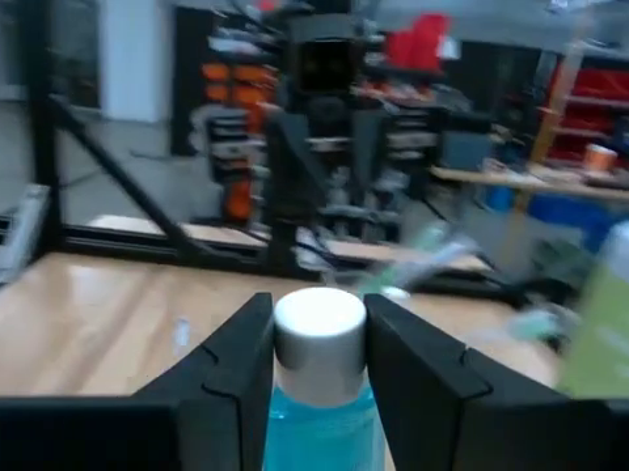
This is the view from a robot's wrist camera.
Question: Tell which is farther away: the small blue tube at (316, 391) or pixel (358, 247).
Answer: Pixel (358, 247) is the more distant one.

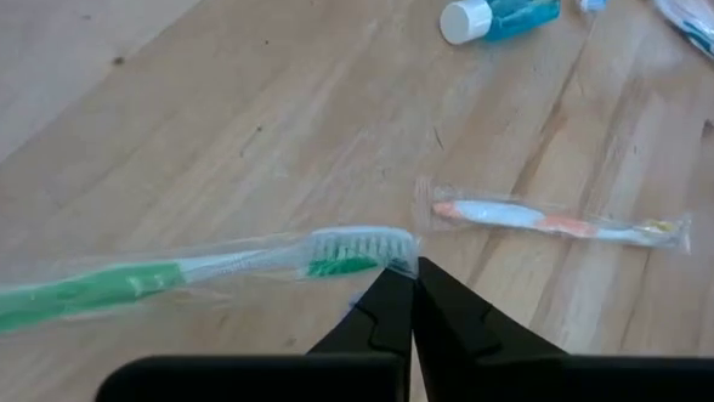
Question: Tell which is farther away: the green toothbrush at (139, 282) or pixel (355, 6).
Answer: Pixel (355, 6) is the more distant one.

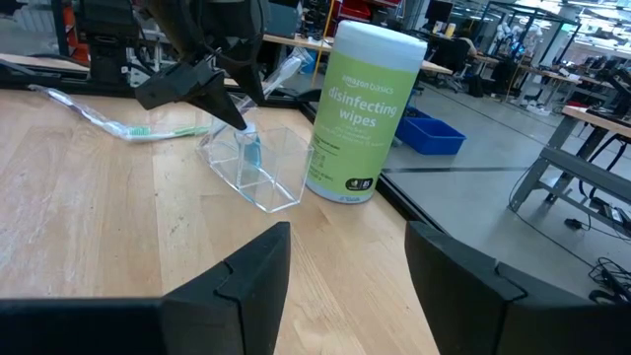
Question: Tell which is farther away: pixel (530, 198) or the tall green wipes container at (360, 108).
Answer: Pixel (530, 198) is the more distant one.

